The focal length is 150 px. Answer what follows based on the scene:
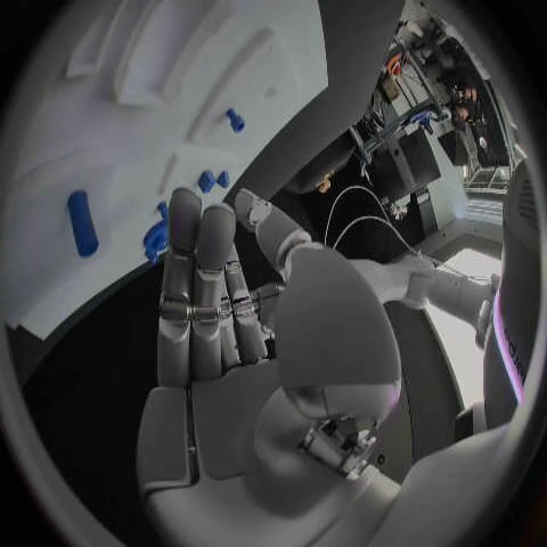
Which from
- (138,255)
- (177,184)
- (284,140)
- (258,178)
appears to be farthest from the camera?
(258,178)

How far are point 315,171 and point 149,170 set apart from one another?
1.386 m

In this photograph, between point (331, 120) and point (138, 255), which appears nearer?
point (138, 255)

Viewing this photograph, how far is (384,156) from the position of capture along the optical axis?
773 mm

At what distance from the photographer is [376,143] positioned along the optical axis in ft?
2.625

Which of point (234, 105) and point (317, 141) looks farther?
point (317, 141)

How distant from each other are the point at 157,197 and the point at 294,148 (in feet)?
1.088

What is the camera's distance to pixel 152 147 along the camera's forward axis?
9.2 centimetres

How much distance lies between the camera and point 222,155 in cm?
17.9

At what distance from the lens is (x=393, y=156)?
0.712m

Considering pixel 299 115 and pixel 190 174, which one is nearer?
pixel 190 174

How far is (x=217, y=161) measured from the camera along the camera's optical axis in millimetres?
181

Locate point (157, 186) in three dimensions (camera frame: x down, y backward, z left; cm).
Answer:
(-7.8, -13.5, 12.5)

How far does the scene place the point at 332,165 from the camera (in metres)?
1.177

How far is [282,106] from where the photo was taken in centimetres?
16.0

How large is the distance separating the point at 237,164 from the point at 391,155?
1120 millimetres

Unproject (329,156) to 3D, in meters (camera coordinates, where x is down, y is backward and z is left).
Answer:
(-0.793, -1.108, -0.521)

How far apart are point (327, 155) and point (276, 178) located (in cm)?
96.3

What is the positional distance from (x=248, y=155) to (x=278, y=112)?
80 mm

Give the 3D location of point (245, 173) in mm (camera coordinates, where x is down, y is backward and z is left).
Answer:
(-169, -299, 49)

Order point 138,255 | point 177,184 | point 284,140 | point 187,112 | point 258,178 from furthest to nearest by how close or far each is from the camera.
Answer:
point 258,178 → point 284,140 → point 138,255 → point 177,184 → point 187,112

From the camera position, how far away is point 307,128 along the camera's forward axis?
275 mm

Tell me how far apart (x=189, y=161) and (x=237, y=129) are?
0.065m
